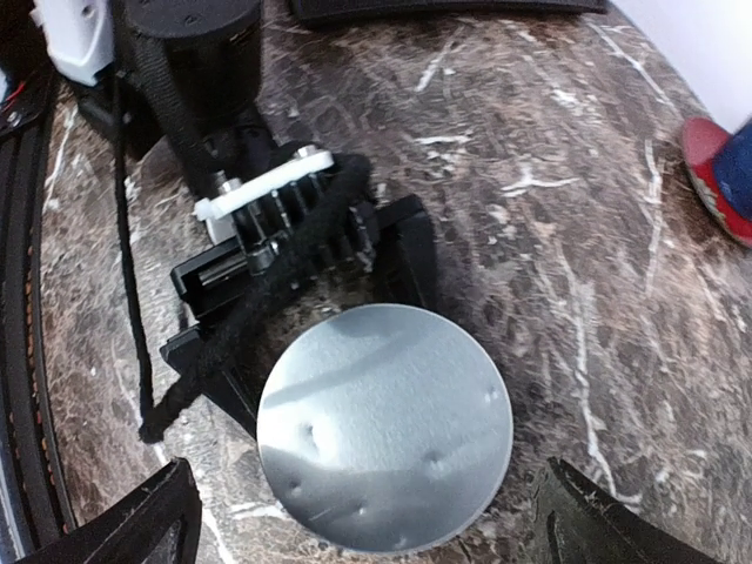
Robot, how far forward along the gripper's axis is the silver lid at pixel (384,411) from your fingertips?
About 1.4 in.

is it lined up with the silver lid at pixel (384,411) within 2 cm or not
Yes.

